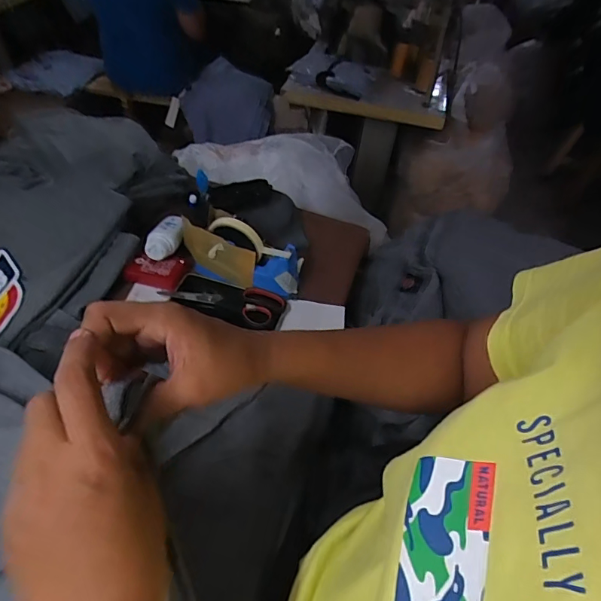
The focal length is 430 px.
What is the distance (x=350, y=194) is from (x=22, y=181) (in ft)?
2.049

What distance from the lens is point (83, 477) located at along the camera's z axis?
18.6 cm

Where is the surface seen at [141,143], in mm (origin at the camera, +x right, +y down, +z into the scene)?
(-265, -262, 719)

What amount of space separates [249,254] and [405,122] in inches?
37.04

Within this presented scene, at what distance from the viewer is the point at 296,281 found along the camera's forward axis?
0.666 metres

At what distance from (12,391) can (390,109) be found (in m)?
1.230

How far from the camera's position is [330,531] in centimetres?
32.0

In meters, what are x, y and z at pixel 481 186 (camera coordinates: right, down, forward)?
(0.544, -0.343, 1.299)

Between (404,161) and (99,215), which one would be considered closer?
(99,215)

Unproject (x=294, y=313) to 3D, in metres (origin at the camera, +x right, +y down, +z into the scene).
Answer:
(-0.009, 0.019, 0.643)

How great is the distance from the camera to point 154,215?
0.782m

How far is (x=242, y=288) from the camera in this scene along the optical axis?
66.7cm

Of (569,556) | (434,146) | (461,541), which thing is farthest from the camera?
(434,146)

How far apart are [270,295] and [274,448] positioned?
24.0cm

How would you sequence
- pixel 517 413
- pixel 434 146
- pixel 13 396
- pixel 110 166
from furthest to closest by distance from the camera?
pixel 434 146 > pixel 110 166 > pixel 13 396 > pixel 517 413

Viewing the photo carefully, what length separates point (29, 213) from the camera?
62.8 cm

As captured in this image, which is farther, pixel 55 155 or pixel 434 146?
pixel 434 146

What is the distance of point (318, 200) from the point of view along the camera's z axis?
3.101ft

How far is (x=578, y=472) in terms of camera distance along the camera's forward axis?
6.91 inches

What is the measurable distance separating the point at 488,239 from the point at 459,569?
2.200 ft

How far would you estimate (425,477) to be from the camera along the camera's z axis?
0.724 feet

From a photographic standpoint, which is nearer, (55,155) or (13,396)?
(13,396)

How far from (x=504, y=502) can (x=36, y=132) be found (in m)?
0.905
